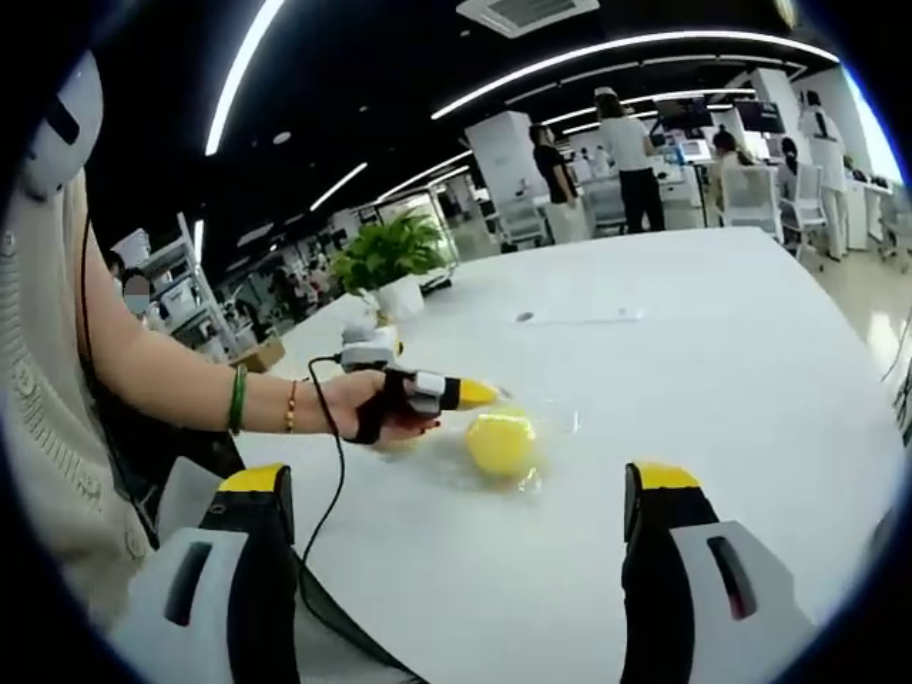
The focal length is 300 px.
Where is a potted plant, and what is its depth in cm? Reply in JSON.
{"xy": [381, 262], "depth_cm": 80.5}
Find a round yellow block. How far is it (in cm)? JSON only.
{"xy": [499, 435], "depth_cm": 30.4}
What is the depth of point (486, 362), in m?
0.54
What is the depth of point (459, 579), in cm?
20.7
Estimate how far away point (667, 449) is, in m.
0.24
